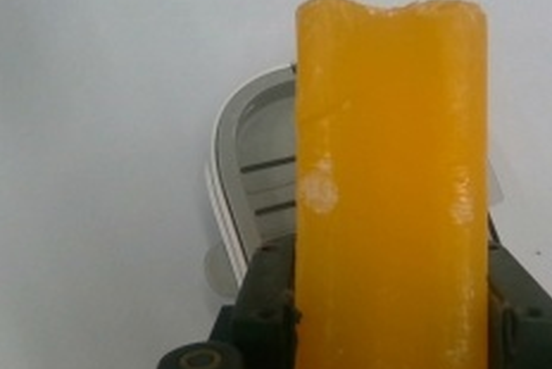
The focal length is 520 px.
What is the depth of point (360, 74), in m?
0.082
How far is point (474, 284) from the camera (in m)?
0.081
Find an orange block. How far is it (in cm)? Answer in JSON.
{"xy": [391, 258], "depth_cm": 8.1}
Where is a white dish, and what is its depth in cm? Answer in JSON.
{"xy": [253, 182], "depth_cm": 18.0}
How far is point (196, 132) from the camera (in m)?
0.227
